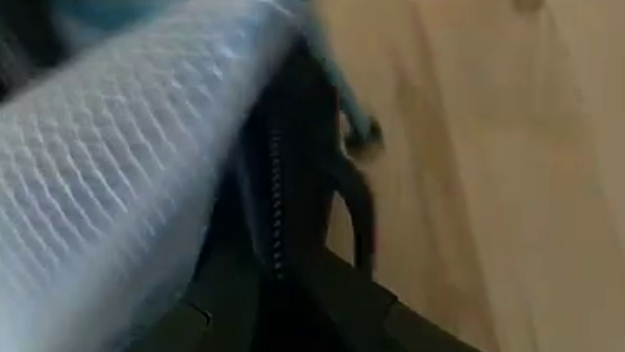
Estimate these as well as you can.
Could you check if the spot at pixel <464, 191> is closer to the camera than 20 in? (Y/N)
Y.
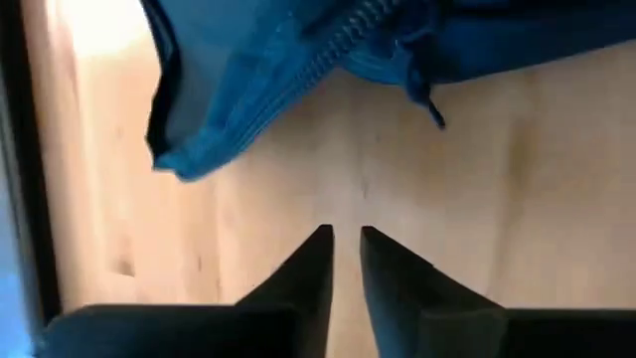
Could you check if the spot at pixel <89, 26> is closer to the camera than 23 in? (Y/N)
Y.
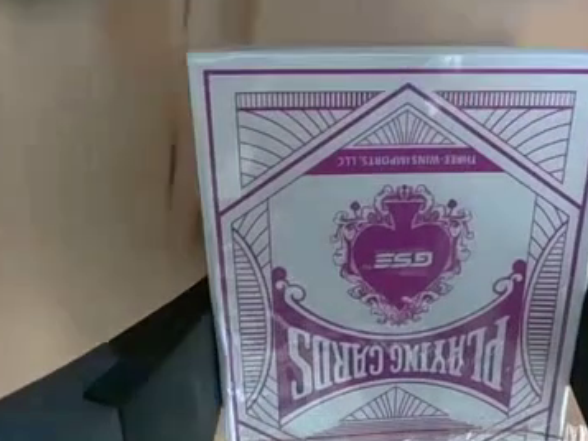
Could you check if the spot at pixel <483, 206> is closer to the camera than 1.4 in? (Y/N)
N.
